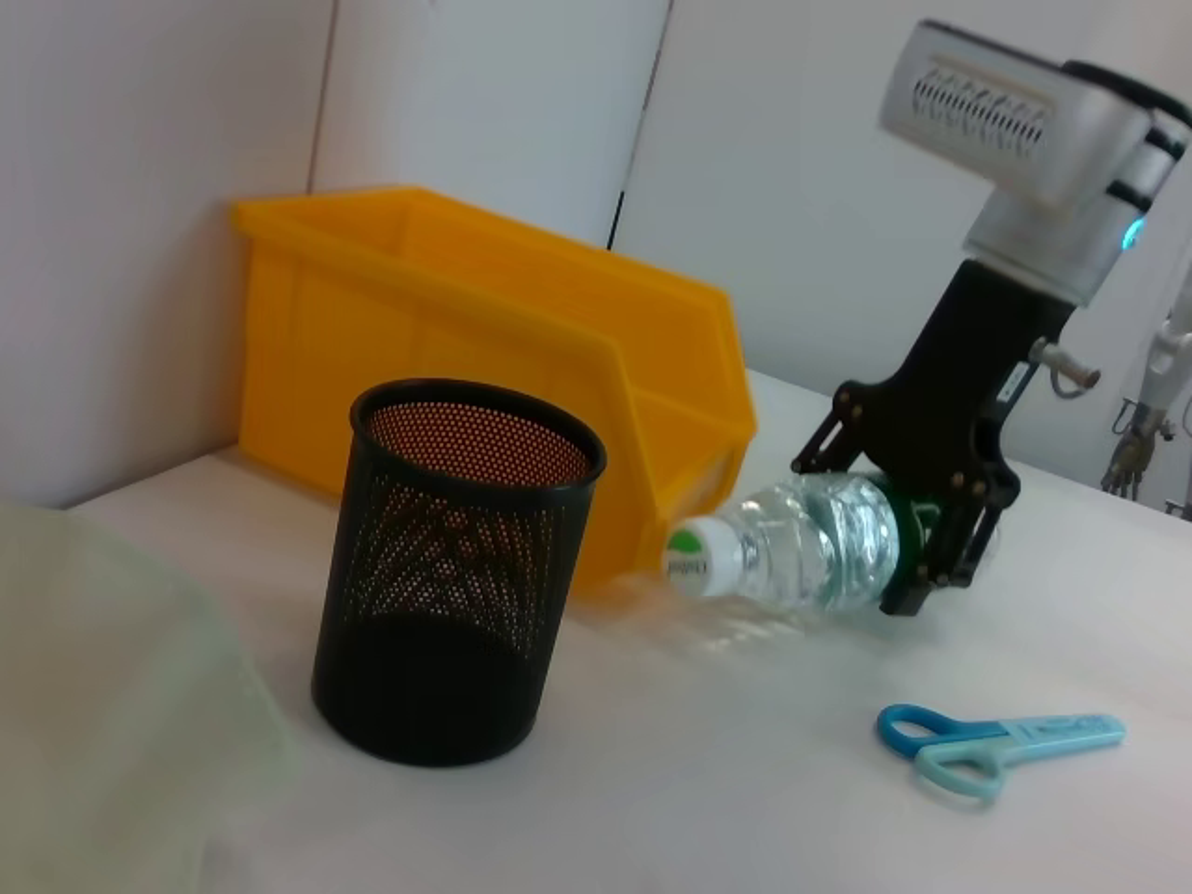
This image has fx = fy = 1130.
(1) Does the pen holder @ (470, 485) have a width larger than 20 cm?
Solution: No
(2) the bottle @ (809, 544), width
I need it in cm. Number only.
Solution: 5.4
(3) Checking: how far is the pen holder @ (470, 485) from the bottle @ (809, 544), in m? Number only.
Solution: 0.201
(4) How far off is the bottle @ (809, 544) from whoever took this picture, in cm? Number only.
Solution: 47.6
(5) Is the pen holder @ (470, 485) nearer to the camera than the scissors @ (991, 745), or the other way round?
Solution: pen holder
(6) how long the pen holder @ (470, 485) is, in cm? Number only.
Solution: 12.7
